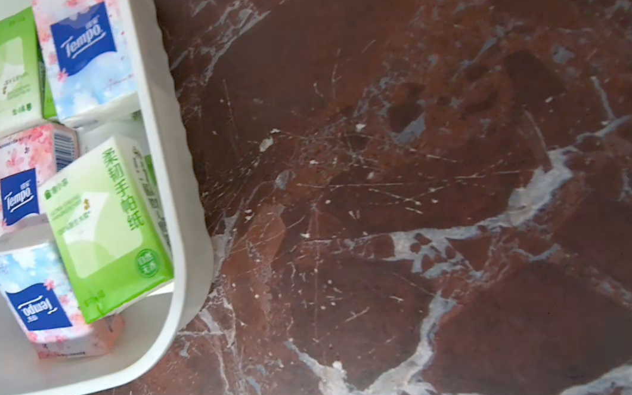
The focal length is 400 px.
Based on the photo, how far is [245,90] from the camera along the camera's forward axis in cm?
23.7

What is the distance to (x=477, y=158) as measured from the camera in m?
0.219

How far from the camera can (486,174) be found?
0.219 metres

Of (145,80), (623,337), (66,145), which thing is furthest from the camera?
(66,145)

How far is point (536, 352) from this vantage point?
0.692 ft

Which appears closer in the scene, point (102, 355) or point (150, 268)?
point (150, 268)

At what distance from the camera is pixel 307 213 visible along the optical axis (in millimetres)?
228

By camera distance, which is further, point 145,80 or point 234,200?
point 234,200

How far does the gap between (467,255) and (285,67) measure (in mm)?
133

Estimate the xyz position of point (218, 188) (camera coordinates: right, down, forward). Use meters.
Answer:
(-0.060, -0.005, 0.235)

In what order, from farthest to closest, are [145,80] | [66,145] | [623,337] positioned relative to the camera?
[66,145]
[623,337]
[145,80]

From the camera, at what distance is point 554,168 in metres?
0.215

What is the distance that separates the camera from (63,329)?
201 mm

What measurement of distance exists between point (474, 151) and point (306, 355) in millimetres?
130

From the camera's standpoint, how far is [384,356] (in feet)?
0.713

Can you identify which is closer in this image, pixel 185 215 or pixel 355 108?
pixel 185 215

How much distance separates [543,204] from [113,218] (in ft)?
0.665

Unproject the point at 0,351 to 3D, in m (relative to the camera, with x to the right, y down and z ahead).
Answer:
(-0.185, 0.085, 0.202)

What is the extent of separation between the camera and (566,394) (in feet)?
0.684

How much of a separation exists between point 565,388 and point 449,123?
0.124 metres

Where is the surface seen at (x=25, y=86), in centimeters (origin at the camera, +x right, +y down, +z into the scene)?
(-18.2, -6.5, 22.0)

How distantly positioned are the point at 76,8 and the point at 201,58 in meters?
0.075

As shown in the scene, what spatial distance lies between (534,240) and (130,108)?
21.0 centimetres
